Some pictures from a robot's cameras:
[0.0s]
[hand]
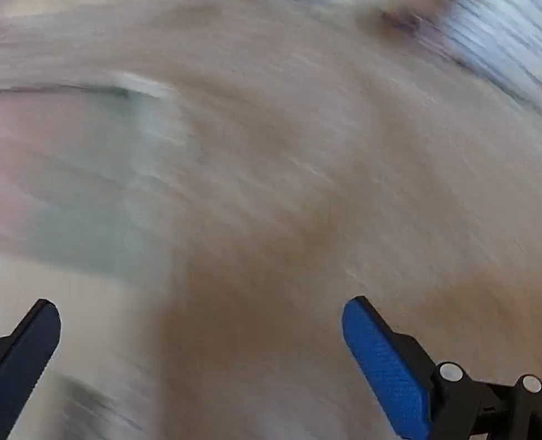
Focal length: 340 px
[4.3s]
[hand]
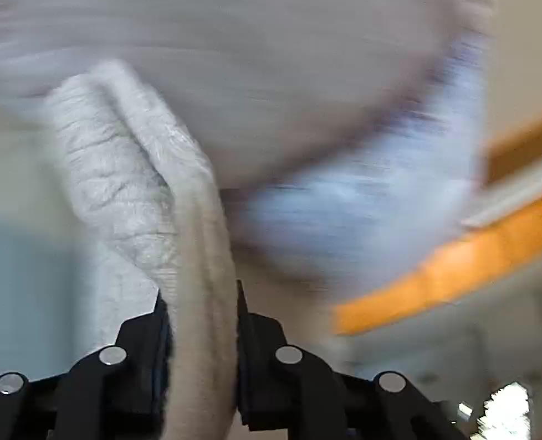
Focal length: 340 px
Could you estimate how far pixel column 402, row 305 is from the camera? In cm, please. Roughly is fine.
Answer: 197 cm or so.
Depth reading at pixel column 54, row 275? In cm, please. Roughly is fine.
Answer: 17 cm or so.
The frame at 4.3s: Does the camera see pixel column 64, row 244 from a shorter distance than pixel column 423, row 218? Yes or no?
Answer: yes
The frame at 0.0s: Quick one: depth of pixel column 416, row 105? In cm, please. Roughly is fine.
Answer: I'd say 30 cm.
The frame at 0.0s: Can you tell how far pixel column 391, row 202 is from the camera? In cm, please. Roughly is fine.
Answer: Somewhere near 22 cm.
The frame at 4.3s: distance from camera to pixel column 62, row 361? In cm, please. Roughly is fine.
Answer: About 15 cm from the camera.
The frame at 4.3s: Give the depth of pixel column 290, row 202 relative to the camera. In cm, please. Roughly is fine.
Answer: 37 cm from the camera.
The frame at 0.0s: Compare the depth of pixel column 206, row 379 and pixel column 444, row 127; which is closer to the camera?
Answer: The closer one is pixel column 206, row 379.
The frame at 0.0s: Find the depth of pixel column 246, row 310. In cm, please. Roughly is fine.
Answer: I'd estimate 16 cm.
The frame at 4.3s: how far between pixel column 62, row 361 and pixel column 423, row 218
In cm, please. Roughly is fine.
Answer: About 45 cm apart.
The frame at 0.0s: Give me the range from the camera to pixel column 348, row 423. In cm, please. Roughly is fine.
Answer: Maybe 14 cm.
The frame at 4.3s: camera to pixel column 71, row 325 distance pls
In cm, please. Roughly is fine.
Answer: Roughly 16 cm from the viewpoint.
